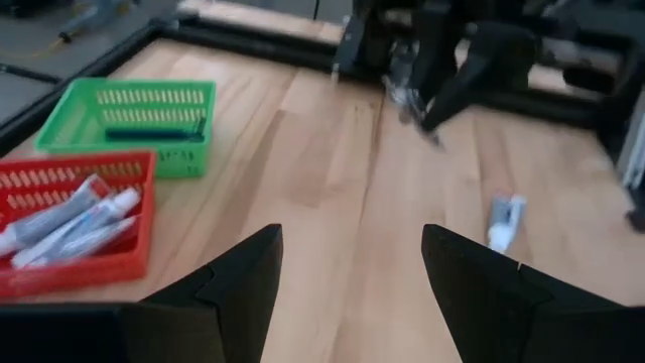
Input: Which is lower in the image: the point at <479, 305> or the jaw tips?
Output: The point at <479, 305>.
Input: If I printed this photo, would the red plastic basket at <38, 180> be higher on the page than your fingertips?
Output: Yes.
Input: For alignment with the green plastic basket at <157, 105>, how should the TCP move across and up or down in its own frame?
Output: Left 0.212 meters, up 0.012 meters.
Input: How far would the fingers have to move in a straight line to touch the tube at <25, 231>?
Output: Approx. 0.310 meters.
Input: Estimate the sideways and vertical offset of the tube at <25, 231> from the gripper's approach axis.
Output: Left 0.263 meters, down 0.075 meters.
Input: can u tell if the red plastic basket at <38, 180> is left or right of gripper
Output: Left.
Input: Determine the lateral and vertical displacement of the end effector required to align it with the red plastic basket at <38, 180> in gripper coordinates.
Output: Left 0.270 meters, down 0.041 meters.
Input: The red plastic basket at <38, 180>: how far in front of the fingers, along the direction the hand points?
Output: Approx. 0.178 meters.
